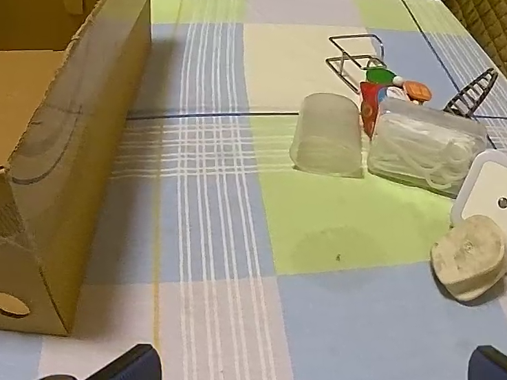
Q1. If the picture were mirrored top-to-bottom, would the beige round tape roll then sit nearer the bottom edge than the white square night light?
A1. no

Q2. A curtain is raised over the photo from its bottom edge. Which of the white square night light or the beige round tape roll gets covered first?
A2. the beige round tape roll

